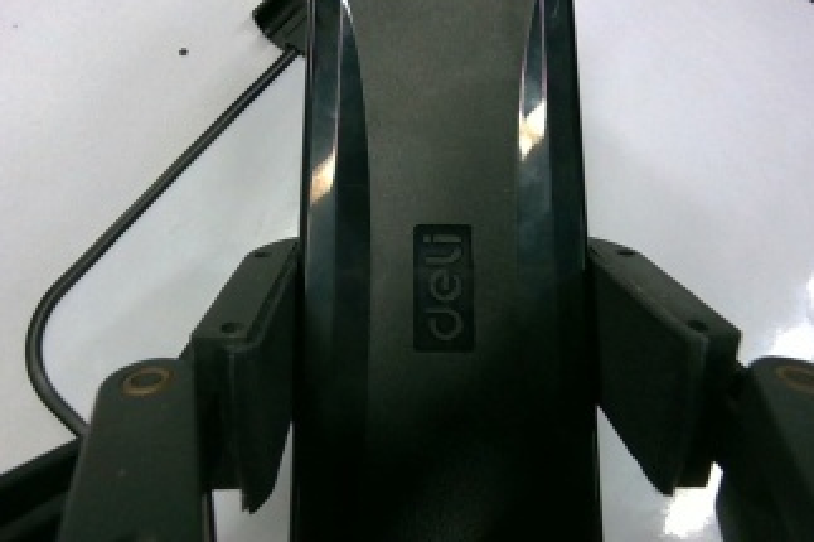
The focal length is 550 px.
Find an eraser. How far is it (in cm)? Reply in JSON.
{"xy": [439, 250], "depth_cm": 8.4}
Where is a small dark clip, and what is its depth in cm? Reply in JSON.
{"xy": [280, 6], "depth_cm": 14.9}
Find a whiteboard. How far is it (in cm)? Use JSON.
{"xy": [149, 278], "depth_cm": 13.1}
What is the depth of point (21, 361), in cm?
12.8
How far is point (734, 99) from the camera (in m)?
0.145
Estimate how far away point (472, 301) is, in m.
0.083
